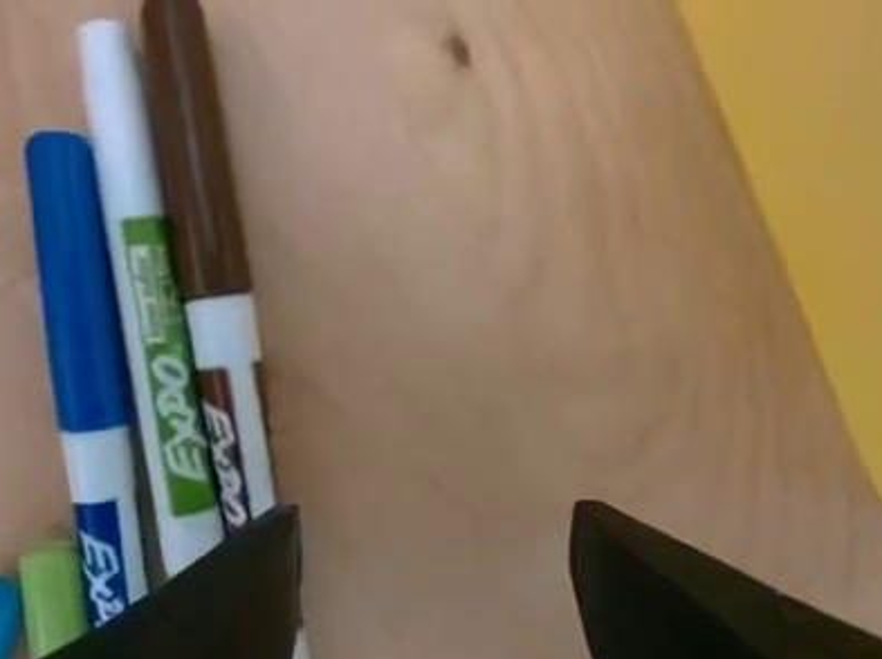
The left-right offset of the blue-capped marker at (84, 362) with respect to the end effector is 5.5 cm to the left.
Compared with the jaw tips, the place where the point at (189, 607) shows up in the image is lower.
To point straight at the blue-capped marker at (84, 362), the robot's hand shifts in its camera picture up.
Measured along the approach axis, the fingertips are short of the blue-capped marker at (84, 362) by 1.5 cm.
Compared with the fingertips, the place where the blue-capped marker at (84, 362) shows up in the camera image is higher.
